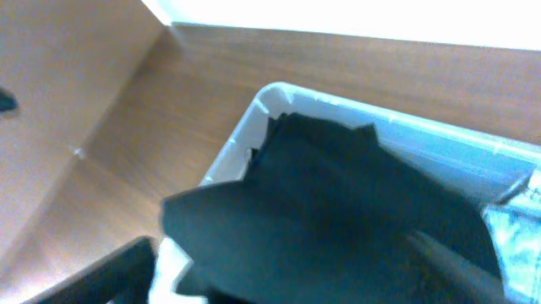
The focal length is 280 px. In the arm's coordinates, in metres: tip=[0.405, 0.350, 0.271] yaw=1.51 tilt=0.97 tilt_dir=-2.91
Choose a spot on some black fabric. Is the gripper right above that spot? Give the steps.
Black fabric: at (290, 233)
Spot straight below the gripper: (329, 272)
Error right in the picture ≈ -0.027 m
Error up in the picture ≈ 0.026 m
Picture right, in the arm's axes = (cos(yaw), sin(yaw)) = (cos(1.51), sin(1.51)) = (0.061, 0.998)
Picture up, in the arm's axes = (-sin(yaw), cos(yaw)) = (-0.998, 0.061)
Move = error right × picture right + error up × picture up = -0.027 × (0.061, 0.998) + 0.026 × (-0.998, 0.061) = (-0.028, -0.025) m
New position = tip + move = (0.405, 0.350) + (-0.028, -0.025) = (0.377, 0.325) m
Distance to move = √((-0.028)² + (-0.025)²) = 0.038 m
Lined up (within 0.02 m)? 0.038 ≥ 0.02, so no
